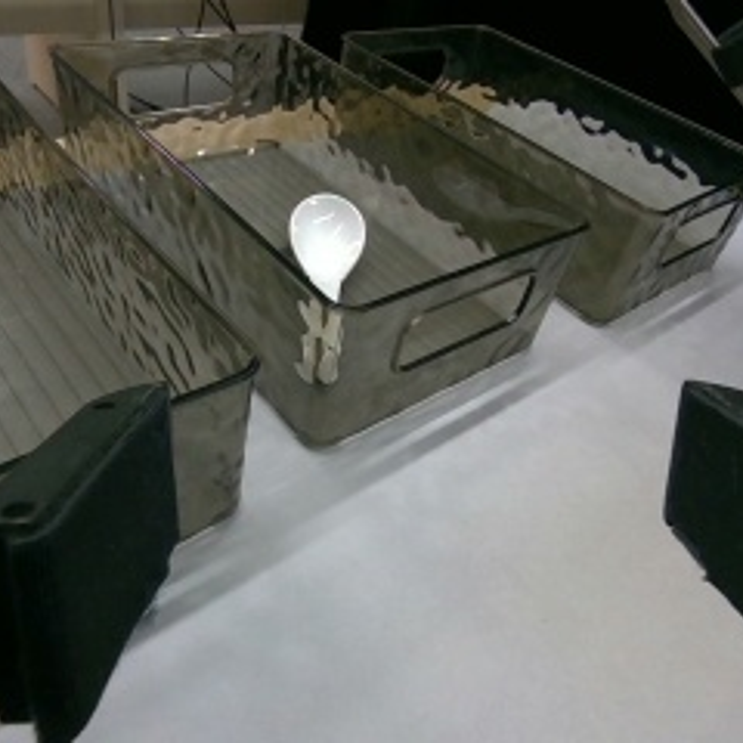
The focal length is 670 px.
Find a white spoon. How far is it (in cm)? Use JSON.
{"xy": [329, 227], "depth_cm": 37.5}
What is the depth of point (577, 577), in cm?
26.0
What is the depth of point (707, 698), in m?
0.232
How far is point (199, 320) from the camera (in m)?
0.227
